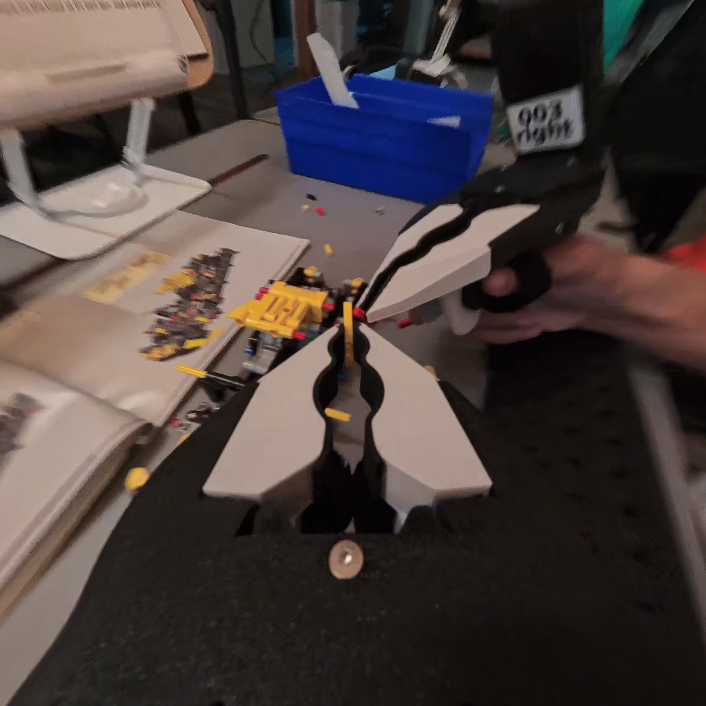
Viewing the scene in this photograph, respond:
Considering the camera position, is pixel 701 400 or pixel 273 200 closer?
pixel 701 400

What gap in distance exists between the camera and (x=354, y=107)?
38.2 cm

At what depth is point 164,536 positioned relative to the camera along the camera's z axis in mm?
56

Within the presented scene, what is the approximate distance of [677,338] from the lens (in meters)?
0.21

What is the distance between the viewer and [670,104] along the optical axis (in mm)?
834

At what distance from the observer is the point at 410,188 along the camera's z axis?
1.422 ft

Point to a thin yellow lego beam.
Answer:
[348,336]

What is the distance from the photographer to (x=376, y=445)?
0.243 ft

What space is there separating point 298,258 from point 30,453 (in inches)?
10.74

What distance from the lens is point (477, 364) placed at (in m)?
0.26

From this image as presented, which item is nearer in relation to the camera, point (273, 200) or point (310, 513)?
point (310, 513)

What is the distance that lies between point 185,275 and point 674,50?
1445mm

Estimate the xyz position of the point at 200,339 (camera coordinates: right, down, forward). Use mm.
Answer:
(-132, -11, 258)

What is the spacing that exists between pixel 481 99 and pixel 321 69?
28.1 centimetres

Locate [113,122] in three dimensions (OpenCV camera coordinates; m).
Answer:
(-1.829, -1.762, 2.265)

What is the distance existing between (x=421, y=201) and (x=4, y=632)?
1.779 ft

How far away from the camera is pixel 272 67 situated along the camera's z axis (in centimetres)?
425.9

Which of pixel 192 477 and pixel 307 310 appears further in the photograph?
pixel 307 310
